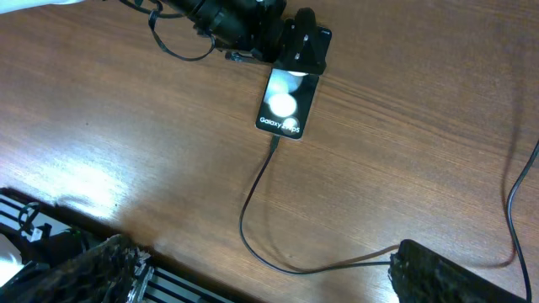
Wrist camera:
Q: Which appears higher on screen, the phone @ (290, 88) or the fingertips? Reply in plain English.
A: The phone @ (290, 88) is higher in the image.
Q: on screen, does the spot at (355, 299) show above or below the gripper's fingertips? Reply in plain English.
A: The spot at (355, 299) appears below the gripper's fingertips in the picture.
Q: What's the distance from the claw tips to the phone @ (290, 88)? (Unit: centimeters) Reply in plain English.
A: Distance from the claw tips to the phone @ (290, 88) is estimated at 33.8 centimeters.
